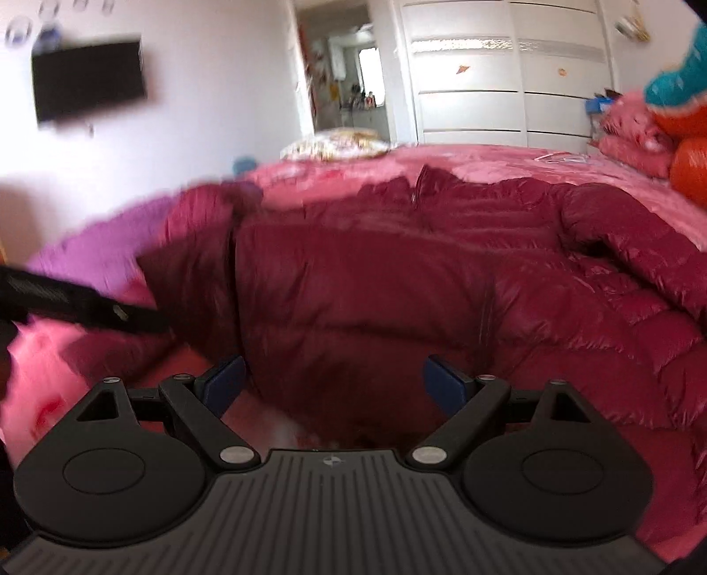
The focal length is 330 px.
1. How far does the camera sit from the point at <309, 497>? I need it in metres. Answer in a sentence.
Measured from the camera, the point at <309, 497> is 0.05m away.
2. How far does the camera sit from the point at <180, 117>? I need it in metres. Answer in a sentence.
Measured from the camera, the point at <180, 117> is 1.56m away.
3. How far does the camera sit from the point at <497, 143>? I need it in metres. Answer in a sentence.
Measured from the camera, the point at <497, 143> is 1.88m away.
